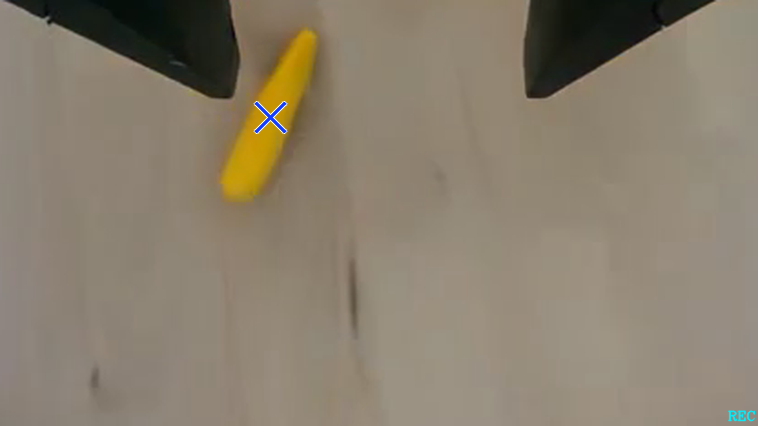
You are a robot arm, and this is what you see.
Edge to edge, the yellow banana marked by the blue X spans 1.7 cm.
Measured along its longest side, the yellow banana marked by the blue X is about 6.8 cm.
